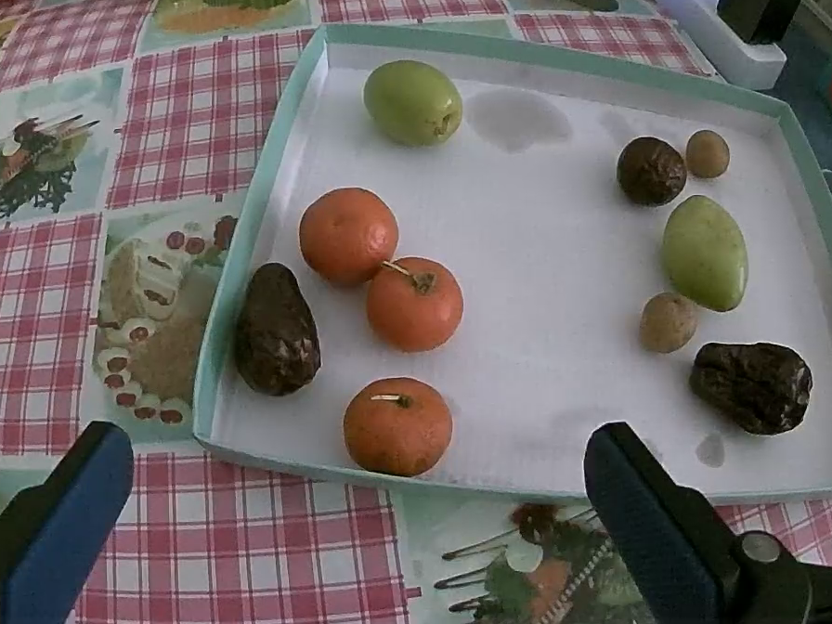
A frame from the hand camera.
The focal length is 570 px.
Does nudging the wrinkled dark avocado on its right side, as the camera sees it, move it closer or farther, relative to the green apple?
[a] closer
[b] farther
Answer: [a] closer
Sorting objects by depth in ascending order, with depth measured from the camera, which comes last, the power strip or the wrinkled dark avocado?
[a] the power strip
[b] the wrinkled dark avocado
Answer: [a] the power strip
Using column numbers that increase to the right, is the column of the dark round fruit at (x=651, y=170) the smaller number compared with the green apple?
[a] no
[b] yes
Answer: [a] no
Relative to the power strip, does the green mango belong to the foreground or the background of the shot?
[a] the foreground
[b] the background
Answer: [a] the foreground
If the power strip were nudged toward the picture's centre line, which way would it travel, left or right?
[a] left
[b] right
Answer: [a] left
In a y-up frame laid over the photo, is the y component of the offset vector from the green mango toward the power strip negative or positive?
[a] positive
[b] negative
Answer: [a] positive
